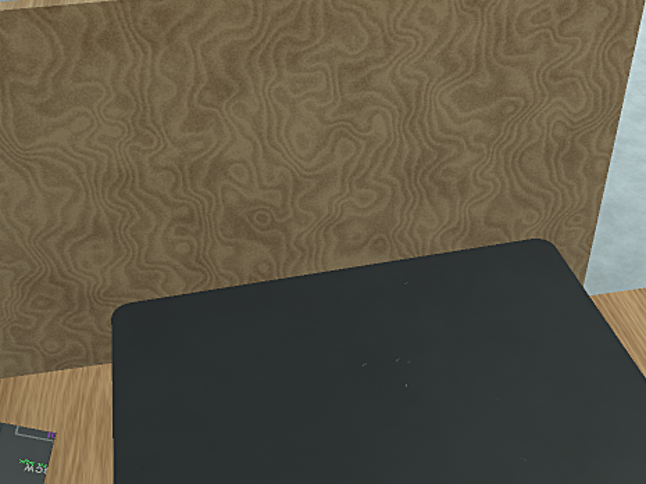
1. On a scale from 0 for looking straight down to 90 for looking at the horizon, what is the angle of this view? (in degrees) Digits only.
52
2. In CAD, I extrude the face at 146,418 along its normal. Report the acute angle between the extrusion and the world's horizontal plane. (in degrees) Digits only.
90
